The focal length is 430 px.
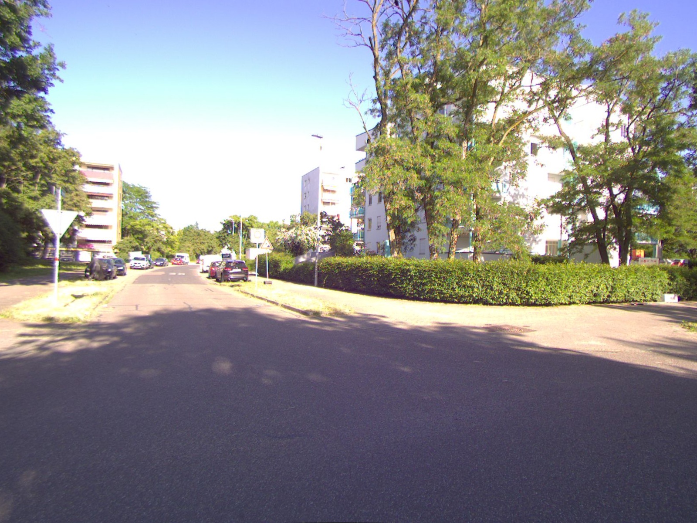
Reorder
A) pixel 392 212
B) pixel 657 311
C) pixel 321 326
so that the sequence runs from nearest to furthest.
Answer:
1. pixel 321 326
2. pixel 657 311
3. pixel 392 212

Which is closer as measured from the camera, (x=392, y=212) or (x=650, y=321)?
(x=650, y=321)

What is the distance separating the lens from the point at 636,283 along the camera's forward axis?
1806cm

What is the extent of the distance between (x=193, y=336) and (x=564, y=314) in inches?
423

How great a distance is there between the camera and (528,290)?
50.7ft

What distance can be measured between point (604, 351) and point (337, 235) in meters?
36.1

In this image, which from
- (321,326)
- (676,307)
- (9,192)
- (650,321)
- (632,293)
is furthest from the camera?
(9,192)

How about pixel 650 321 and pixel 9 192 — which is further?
pixel 9 192

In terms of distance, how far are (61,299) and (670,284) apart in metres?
24.8

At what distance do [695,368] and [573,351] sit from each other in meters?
1.77

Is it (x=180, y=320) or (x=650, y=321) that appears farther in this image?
(x=650, y=321)

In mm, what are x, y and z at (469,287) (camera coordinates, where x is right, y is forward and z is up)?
(4407, 15683, -920)

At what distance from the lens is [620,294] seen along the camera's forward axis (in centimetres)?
1781

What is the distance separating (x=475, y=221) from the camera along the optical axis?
20981 mm

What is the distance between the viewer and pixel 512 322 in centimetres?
1155

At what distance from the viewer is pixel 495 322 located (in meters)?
11.5

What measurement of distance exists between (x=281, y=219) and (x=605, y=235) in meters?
46.7

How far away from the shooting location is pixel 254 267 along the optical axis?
40.8 metres

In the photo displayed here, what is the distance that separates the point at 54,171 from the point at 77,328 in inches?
1413

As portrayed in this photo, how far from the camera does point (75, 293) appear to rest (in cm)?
1538

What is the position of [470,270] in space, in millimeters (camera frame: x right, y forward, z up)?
(4418, 15663, -329)

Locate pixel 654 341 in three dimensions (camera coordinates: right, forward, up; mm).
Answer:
(6682, 9476, -1693)

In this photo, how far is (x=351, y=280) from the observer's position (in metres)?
21.5
